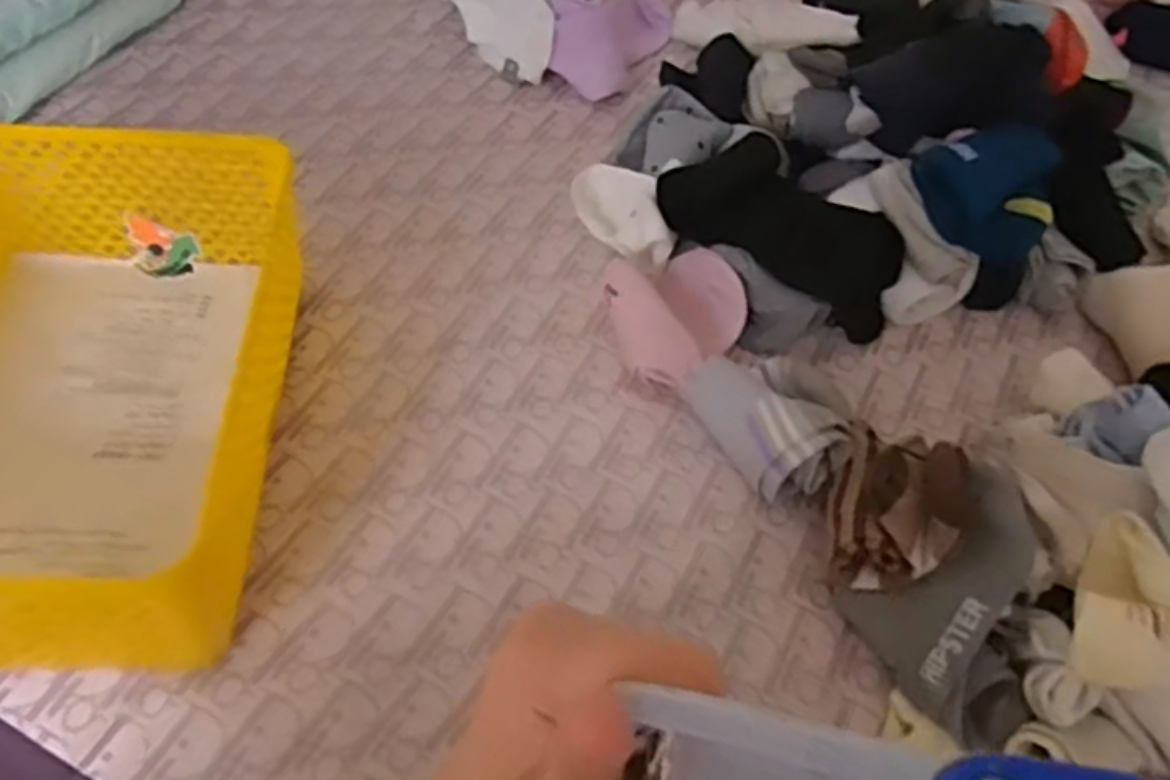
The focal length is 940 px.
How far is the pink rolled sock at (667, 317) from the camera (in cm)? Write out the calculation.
Edges: (607, 317), (747, 317)
Real size ≈ 8.9 cm
Size in pixels = 747 − 607 = 140 px
Distance = focal length × real size ÷ size in pixels = 940 × 8.9 ÷ 140 = 59.8 cm
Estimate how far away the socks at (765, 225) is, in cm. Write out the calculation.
Edges: (655, 181), (884, 317)
Real size ≈ 17.9 cm
Size in pixels = √((884 − 655)² + (317 − 181)²) = 266 px
Distance = focal length × real size ÷ size in pixels = 940 × 17.9 ÷ 266 = 63.3 cm
